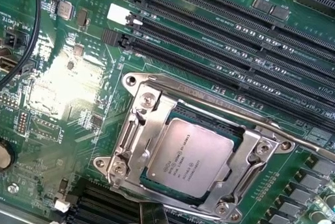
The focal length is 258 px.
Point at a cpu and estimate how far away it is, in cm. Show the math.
Pixel: (189, 160)
Opposite edges: (158, 144), (217, 172)
Apparent size = sqrt((217 - 158)**2 + (172 - 144)**2) = 65 px
Real size ~ 3.8 cm
Distance = focal length * real size / apparent size = 258 * 3.8 / 65 = 15.1 cm
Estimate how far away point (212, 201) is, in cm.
15.6
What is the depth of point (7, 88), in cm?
15.2
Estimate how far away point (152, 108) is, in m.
0.141
